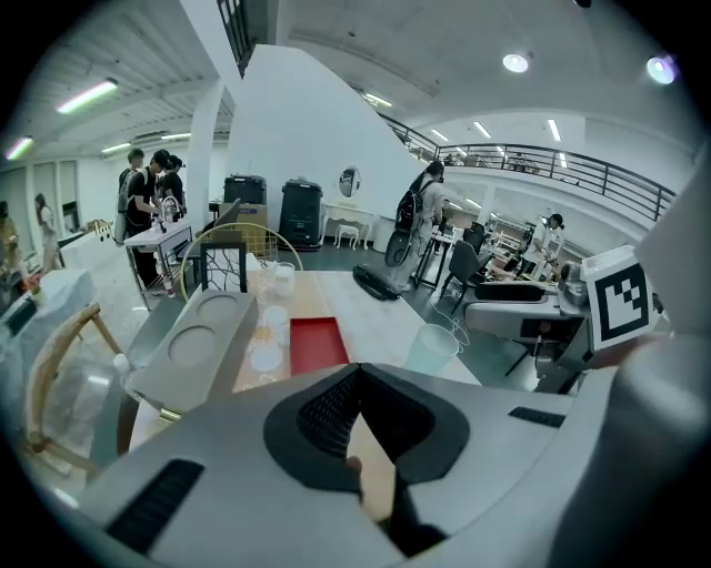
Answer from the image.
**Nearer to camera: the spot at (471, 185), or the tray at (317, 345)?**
Comparing the spot at (471, 185) and the tray at (317, 345), the smaller distance from the camera belongs to the tray at (317, 345).

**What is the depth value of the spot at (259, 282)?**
The distance between the lens and the spot at (259, 282) is 0.46 m.

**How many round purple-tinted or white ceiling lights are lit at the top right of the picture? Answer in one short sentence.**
There are two round lights lit at the top right.

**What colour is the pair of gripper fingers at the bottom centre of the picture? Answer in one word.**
Black

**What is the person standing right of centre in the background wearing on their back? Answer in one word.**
Backpack

